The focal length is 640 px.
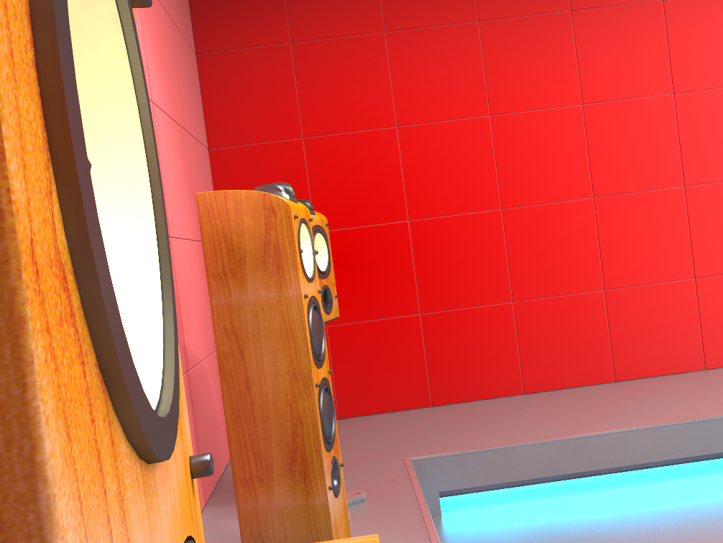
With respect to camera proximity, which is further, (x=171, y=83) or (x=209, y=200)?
(x=171, y=83)

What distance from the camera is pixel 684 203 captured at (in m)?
3.43

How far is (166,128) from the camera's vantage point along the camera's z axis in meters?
2.50

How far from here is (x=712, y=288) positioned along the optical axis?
3443 mm

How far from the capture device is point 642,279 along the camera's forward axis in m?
3.43

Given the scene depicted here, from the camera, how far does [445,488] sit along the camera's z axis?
260 cm

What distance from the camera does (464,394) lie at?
3.41 metres

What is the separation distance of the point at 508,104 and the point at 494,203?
0.53m

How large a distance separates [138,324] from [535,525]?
2510mm

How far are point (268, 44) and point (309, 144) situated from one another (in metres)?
0.56

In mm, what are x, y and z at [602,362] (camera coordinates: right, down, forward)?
(1298, 487, 3429)

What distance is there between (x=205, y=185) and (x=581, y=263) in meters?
2.00

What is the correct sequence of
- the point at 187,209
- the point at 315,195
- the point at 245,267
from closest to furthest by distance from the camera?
the point at 245,267
the point at 187,209
the point at 315,195

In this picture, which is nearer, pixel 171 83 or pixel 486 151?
pixel 171 83

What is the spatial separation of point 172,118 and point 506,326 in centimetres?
197

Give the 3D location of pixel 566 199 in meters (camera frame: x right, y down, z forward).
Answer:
(1.10, -0.38, 3.41)

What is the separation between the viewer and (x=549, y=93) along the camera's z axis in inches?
134

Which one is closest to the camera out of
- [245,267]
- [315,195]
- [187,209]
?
[245,267]

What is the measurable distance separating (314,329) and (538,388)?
2196 mm

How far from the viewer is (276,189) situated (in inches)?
62.0

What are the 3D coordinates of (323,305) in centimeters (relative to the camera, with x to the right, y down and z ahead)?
(-13, 11, 209)

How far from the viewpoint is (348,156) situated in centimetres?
336
